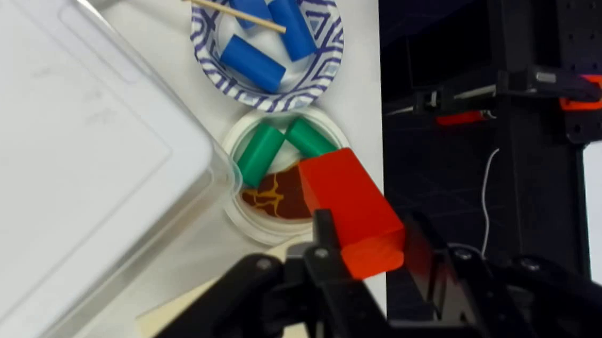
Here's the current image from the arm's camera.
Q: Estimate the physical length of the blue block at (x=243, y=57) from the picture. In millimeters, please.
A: 59 mm.
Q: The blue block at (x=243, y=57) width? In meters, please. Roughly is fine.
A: 0.03 m.
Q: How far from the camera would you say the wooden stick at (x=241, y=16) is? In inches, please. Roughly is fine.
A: 14 in.
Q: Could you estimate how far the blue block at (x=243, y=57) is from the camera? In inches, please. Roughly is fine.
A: 15 in.
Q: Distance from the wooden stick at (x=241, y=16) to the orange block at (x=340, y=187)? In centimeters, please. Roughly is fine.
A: 24 cm.
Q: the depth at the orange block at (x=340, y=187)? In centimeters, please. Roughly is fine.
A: 18 cm.
